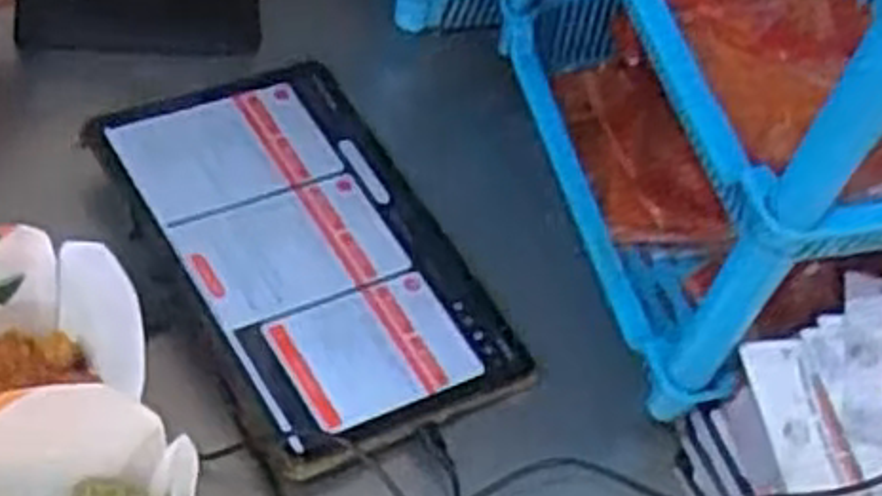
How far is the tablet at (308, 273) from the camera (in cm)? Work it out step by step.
Endpoints: (211, 88), (401, 440)
True size ≈ 22.9 cm
Size in the image = sqrt((401 - 211)^2 + (440 - 88)^2) = 400 px
Focal length ≈ 1270 px
Distance from the camera = focal length * true size / size in the image = 1270 * 22.9 / 400 = 72.7 cm
